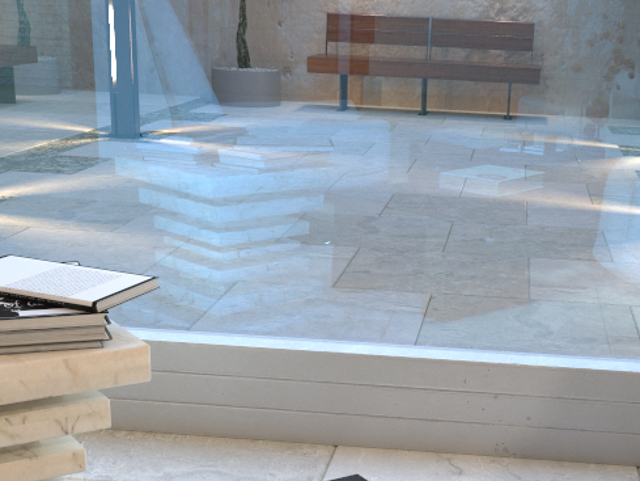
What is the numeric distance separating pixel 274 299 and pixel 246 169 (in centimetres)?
30

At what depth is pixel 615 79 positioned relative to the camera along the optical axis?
95.3 inches

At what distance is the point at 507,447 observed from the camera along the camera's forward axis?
2.56 meters

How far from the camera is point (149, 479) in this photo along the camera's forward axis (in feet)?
7.99

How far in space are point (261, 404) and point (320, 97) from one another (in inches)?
27.6

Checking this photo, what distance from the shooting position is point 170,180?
2.63 metres

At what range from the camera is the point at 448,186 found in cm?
253

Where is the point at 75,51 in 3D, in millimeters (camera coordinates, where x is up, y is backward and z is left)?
(397, -2614, 522)

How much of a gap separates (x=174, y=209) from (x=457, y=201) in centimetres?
64

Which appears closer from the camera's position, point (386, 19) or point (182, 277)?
point (386, 19)

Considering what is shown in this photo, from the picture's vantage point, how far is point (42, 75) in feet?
8.65

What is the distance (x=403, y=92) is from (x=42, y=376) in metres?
1.17

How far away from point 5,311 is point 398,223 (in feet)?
3.63

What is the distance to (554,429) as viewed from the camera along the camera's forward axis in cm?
253

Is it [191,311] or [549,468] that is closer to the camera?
[549,468]

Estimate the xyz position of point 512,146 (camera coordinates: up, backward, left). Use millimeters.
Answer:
(202, -2486, -416)

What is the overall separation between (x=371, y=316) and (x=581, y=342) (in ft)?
1.59

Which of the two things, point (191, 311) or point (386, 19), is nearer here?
point (386, 19)

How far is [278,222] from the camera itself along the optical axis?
2.61 meters

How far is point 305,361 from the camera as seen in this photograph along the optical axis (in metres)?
2.60

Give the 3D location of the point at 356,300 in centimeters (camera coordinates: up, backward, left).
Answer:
(-14, -261, -8)
